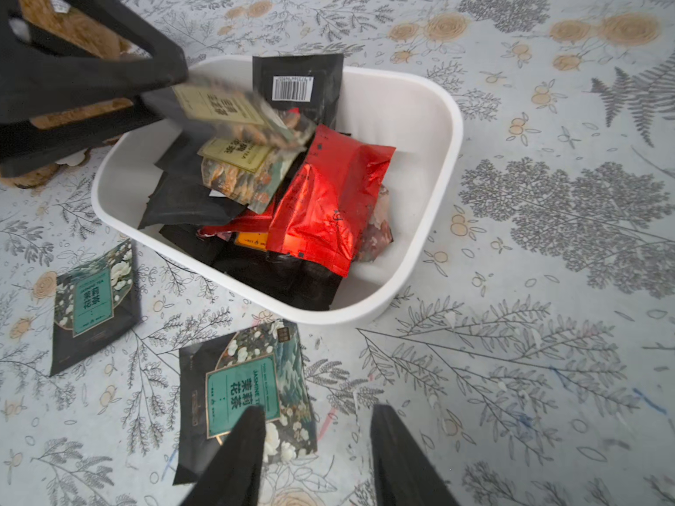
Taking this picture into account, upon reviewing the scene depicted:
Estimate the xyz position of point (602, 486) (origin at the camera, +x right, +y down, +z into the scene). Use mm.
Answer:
(124, 102, 146)

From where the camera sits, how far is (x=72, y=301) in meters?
0.239

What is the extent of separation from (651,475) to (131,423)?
29.0cm

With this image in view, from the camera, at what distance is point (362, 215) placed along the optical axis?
0.175 meters

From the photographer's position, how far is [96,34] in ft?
0.878

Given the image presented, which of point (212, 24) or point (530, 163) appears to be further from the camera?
point (212, 24)

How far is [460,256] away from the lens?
204 mm

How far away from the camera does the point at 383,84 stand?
20.1cm

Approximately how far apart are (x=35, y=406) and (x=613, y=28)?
54.8 centimetres

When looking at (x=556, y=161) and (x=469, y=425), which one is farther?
(x=556, y=161)

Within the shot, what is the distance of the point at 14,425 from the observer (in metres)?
0.205

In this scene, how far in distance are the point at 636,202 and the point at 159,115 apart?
29.5 centimetres

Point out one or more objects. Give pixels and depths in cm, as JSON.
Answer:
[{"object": "tea bags", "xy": [324, 197], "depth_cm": 16.6}]

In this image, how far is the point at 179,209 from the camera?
19.4 centimetres

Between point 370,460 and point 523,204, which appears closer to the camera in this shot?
point 370,460

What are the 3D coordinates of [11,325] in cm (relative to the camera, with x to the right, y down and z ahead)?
(-29.8, 6.2, 24.6)

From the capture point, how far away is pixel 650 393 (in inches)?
6.22

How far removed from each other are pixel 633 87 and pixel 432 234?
18.8 centimetres
